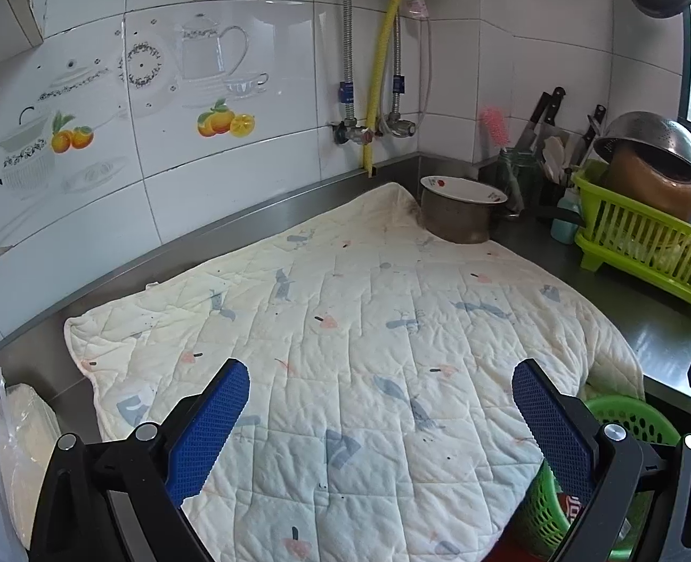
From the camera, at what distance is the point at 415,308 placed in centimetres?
47.6

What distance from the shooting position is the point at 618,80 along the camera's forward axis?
18.84 inches

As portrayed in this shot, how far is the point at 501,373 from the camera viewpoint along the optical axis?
355mm

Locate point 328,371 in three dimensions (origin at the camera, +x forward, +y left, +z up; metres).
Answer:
(0.393, 0.022, -0.111)

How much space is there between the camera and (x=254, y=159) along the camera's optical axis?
0.511 metres

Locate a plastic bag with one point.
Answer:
(21, 458)

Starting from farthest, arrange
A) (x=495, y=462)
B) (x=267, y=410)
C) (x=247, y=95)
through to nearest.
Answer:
(x=247, y=95)
(x=267, y=410)
(x=495, y=462)

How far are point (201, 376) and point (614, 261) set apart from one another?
0.712 m

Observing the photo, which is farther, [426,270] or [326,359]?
[426,270]

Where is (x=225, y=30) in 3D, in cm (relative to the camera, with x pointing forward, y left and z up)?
(36.3, 19.4, 37.0)

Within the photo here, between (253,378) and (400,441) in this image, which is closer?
(400,441)

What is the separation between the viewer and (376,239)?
2.147 ft

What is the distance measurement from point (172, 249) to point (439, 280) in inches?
16.86

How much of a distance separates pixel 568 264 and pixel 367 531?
59.6 centimetres

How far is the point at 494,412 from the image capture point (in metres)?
0.319

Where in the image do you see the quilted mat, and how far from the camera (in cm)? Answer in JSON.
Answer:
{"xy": [325, 352], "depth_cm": 41.9}

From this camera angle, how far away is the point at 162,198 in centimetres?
42.5

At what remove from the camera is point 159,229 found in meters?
0.440

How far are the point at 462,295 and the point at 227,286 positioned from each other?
15.00 inches
